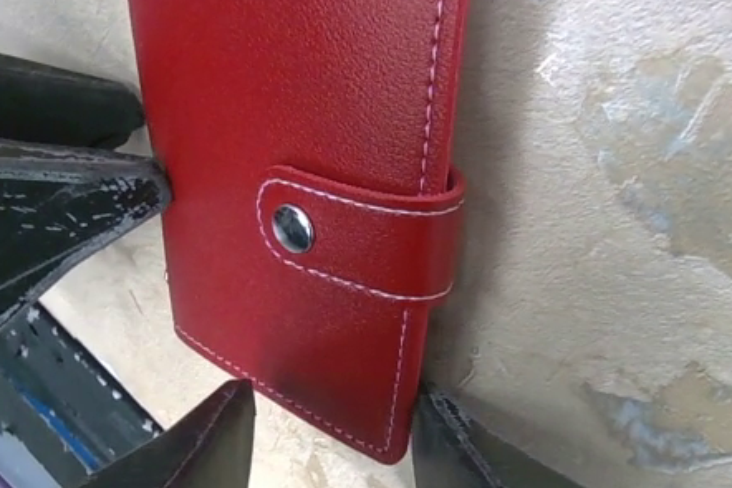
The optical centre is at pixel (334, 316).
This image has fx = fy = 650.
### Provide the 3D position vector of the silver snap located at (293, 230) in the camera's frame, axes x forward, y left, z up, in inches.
5.1, 0.3, 0.7

